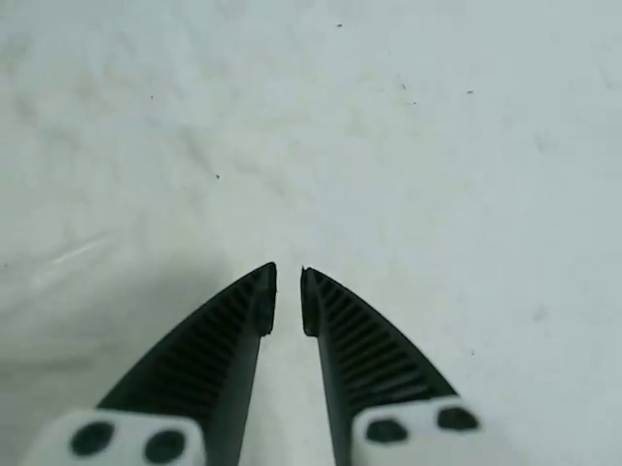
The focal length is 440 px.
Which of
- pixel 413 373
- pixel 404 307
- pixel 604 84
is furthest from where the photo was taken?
pixel 604 84

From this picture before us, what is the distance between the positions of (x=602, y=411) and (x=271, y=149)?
0.578 feet

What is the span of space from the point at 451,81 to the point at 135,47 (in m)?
0.130

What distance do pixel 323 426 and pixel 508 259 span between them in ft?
0.337

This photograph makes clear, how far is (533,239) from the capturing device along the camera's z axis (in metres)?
0.192

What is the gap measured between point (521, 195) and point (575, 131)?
0.162 feet

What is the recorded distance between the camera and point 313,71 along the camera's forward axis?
178 mm

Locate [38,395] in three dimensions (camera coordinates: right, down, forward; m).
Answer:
(-0.085, 0.049, 0.132)

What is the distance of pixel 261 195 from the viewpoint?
162mm

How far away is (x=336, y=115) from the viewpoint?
177 millimetres

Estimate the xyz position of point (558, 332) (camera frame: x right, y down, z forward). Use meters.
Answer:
(0.101, 0.042, 0.187)

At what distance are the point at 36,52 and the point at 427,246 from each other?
0.157m

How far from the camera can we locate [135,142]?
152 millimetres

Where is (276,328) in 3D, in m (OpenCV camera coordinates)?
(-0.016, 0.034, 0.155)

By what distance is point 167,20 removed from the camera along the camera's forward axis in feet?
0.538

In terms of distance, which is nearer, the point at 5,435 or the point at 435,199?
the point at 5,435

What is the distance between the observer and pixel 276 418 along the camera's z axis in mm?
149

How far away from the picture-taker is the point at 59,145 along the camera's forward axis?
0.476 feet

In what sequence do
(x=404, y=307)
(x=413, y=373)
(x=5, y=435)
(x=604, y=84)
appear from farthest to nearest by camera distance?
(x=604, y=84) → (x=404, y=307) → (x=5, y=435) → (x=413, y=373)

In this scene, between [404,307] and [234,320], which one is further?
[404,307]

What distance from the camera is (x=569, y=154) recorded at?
0.679 feet

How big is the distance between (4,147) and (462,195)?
168 millimetres

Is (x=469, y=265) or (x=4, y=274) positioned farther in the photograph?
(x=469, y=265)
